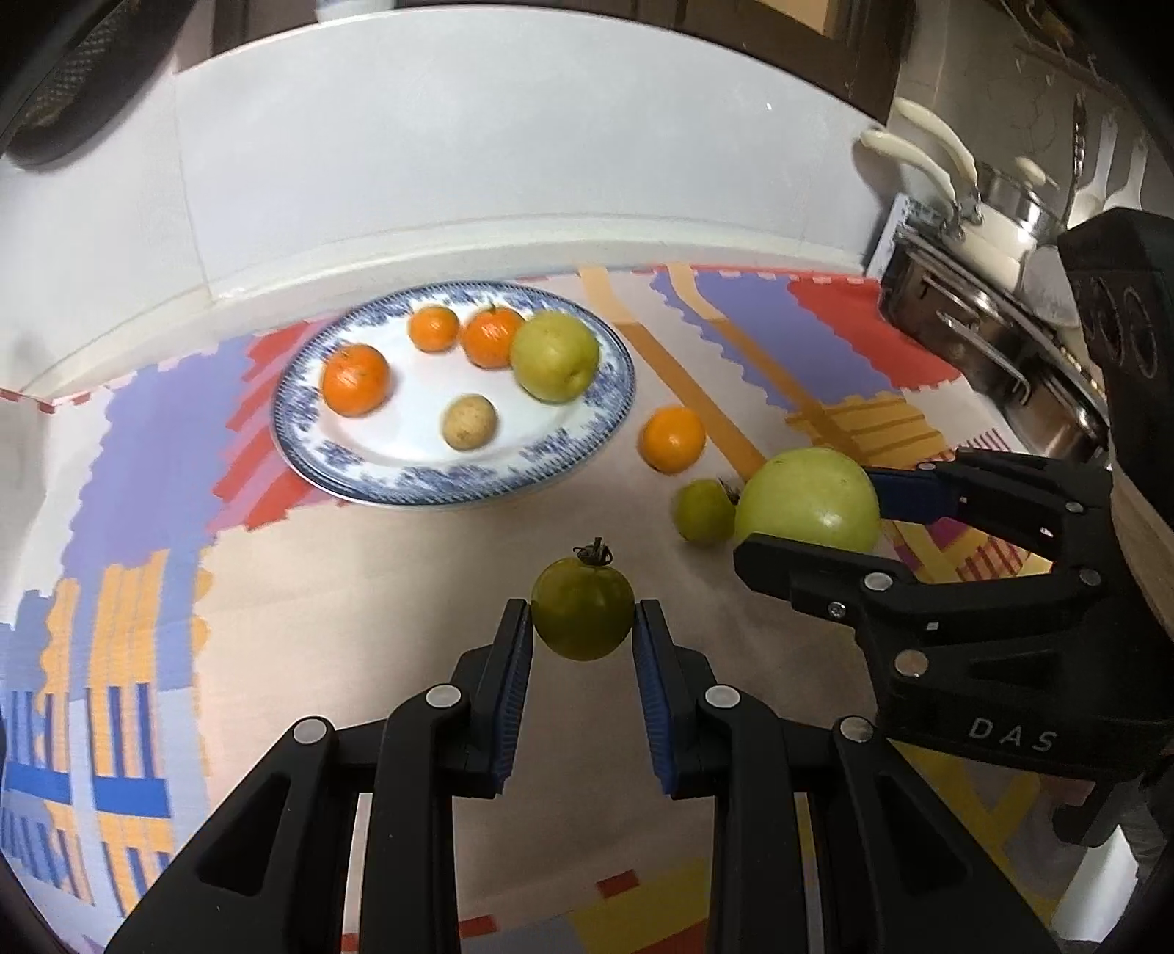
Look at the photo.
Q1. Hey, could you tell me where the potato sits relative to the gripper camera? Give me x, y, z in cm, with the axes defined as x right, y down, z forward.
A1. (-5.2, -3.7, 20.6)

